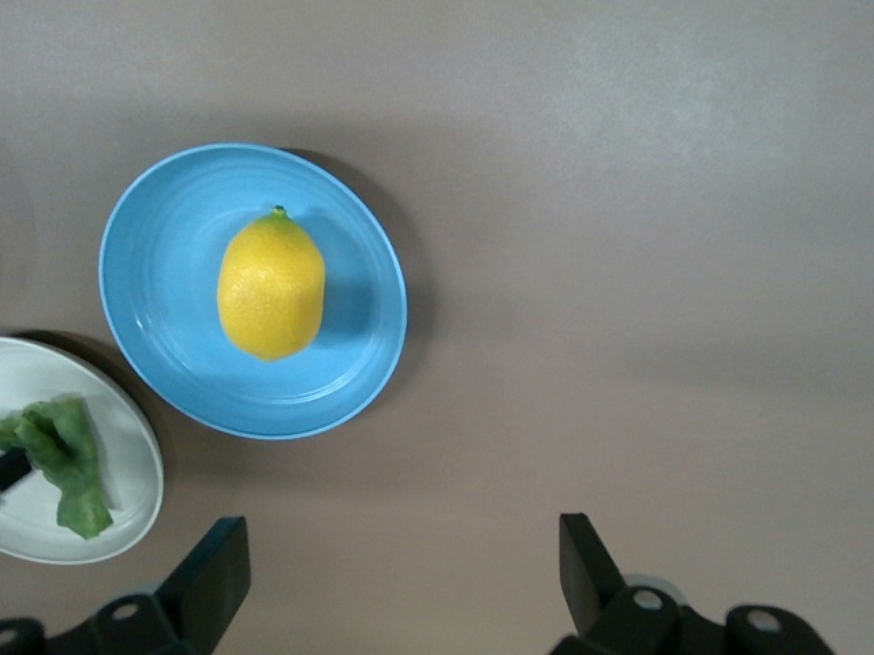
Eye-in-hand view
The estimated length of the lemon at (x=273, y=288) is 8.7 cm.
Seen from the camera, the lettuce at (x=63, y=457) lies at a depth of 38.7 cm.
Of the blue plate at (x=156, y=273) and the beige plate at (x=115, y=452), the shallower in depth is the blue plate.
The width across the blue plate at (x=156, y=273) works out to 19.5 cm.
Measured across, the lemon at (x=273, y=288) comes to 5.9 cm.
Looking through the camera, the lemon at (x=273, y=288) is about 29.1 cm away.
